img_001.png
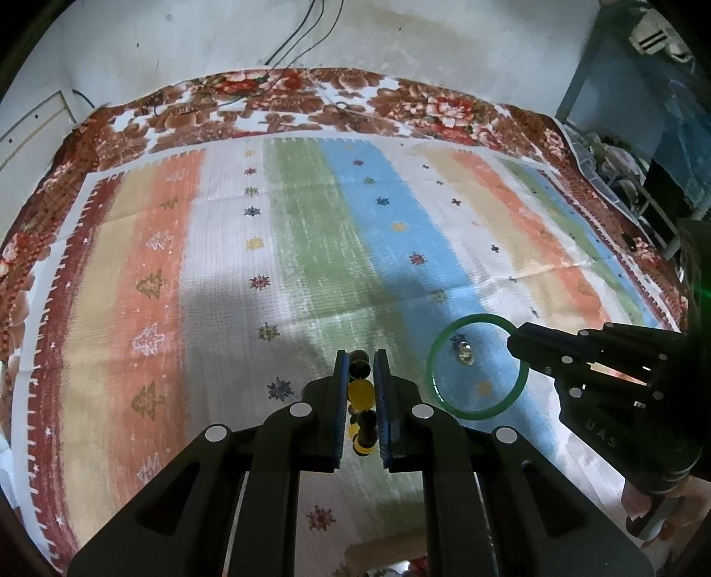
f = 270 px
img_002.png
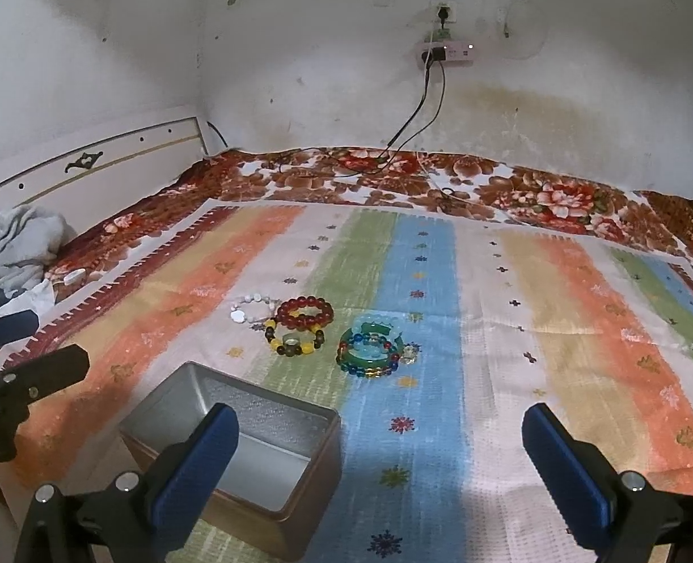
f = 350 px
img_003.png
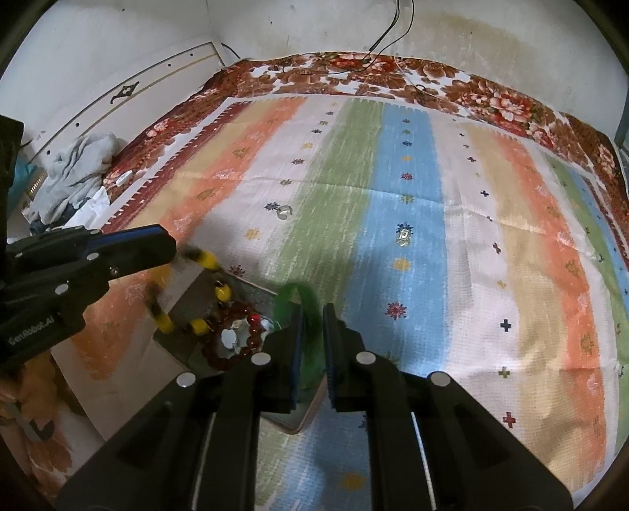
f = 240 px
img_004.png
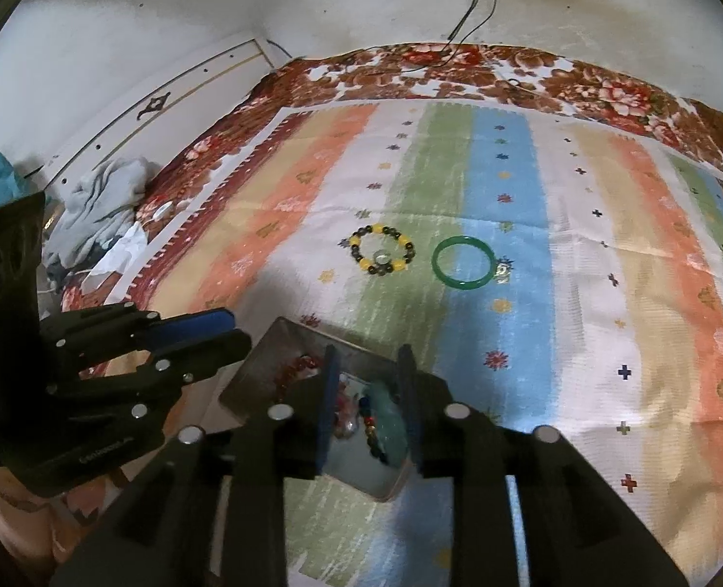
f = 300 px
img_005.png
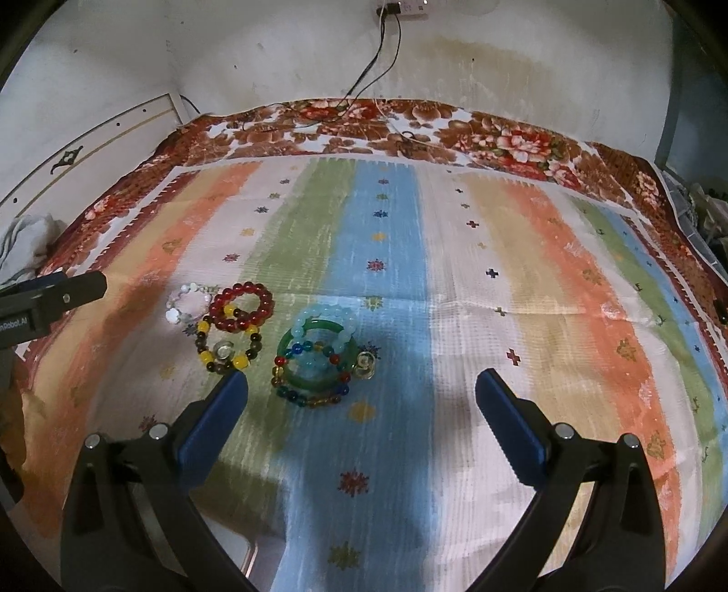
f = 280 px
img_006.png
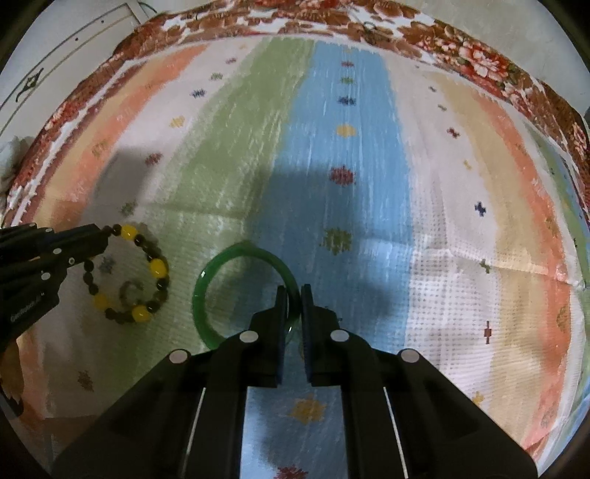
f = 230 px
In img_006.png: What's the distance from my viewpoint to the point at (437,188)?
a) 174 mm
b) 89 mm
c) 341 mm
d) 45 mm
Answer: a
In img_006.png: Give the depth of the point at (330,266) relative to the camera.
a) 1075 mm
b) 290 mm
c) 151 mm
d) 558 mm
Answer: c
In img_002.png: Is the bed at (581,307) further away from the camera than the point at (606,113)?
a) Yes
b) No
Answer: b
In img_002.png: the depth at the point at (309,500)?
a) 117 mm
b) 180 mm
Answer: b
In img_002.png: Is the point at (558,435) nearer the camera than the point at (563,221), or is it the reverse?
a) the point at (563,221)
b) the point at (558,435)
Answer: b
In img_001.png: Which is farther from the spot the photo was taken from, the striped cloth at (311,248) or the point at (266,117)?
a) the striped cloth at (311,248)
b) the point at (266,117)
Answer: b
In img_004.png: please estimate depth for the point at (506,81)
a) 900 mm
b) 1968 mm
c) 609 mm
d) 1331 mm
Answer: c
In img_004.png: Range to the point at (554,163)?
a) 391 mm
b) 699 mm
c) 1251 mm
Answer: a
